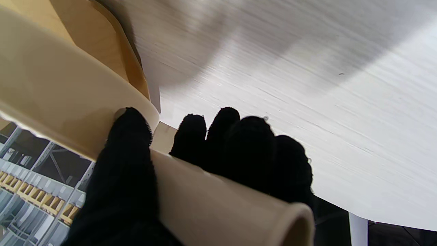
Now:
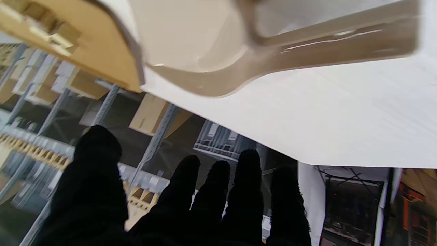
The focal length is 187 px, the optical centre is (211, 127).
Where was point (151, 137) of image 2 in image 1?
hidden
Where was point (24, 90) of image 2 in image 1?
hidden
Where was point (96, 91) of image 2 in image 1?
hidden
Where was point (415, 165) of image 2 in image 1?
out of view
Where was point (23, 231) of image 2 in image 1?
out of view
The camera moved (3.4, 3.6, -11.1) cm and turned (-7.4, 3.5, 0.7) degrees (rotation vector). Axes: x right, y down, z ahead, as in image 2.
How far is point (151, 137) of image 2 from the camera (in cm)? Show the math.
Same point in image 1: hidden, so can't triangulate
Estimated depth ~ 62.1 cm
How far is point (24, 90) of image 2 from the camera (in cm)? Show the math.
Same point in image 1: hidden, so can't triangulate
Estimated depth ~ 60.0 cm
